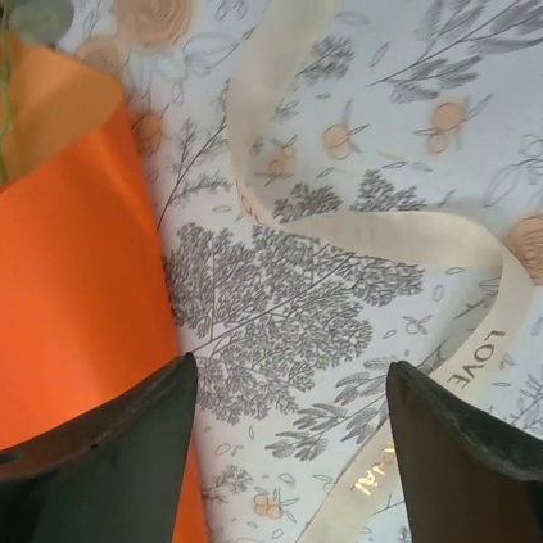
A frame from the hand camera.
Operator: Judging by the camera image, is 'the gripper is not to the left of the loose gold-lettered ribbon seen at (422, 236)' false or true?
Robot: False.
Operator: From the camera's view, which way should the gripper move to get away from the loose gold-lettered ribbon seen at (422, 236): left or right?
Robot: Left.
